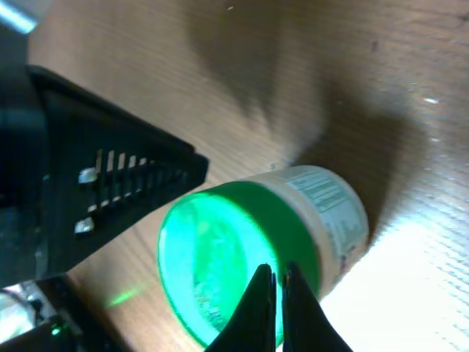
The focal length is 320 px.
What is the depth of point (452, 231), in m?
0.15
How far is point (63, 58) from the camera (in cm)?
33.0
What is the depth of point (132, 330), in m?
0.32
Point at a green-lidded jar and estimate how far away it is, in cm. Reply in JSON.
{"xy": [282, 216], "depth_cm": 11.8}
